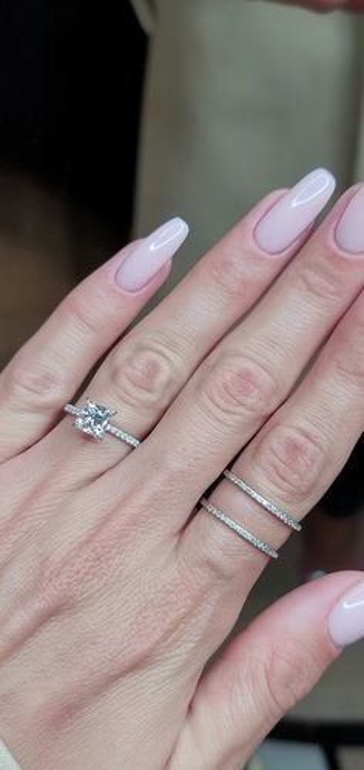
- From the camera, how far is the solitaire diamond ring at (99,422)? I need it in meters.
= 0.304
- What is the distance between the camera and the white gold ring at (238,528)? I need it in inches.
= 11.6
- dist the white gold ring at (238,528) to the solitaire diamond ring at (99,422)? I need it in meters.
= 0.036
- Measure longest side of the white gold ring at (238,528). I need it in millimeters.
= 19
